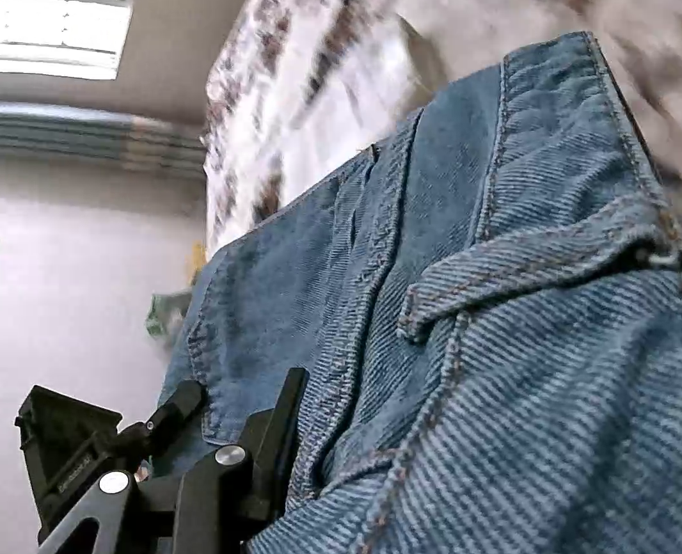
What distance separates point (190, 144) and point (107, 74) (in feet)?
2.153

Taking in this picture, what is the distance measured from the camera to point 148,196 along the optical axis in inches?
86.31

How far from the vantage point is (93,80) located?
158.8cm

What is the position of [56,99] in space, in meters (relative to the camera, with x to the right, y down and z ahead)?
(-1.593, -0.978, 1.602)

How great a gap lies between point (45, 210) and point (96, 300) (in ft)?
2.121

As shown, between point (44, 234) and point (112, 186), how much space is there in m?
0.528

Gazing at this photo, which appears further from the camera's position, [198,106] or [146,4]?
[198,106]

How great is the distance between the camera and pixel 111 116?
1.751 meters

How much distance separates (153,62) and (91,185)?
846mm

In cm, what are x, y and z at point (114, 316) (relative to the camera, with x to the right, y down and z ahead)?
(-120.3, 20.8, 183.8)

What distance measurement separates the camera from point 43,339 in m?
1.581

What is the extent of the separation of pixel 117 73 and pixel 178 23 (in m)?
0.450

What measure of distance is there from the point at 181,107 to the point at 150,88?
222 mm

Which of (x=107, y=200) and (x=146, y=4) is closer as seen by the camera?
(x=146, y=4)

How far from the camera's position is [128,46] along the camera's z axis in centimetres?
147.3

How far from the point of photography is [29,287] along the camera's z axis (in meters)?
1.612

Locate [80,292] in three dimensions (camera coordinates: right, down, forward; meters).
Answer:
(-1.390, 0.080, 1.770)

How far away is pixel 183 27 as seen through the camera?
1.470 meters

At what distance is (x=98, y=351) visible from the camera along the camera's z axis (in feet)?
5.676

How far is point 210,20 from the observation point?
1468mm
